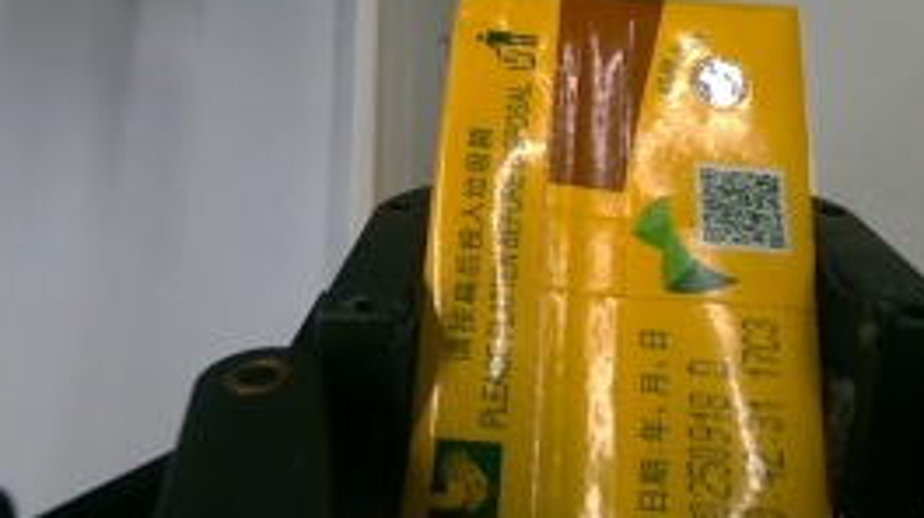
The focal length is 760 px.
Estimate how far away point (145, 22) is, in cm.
21.3
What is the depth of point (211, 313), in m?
0.18
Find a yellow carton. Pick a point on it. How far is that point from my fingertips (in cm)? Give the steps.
Where the fingertips would meet: at (590, 247), depth ≈ 11.2 cm
Yellow carton: at (617, 460), depth ≈ 7.5 cm
Forward = object depth - fingertip depth = 7.5 - 11.2 = -3.7 cm
Right of the fingertips ≈ 0.0 cm
Down from the fingertips ≈ 1.8 cm
Total distance = √(forward² + right² + down²) = √((-3.7)² + 0.0² + 1.8²) = 4.1 cm
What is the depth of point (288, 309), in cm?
18.5
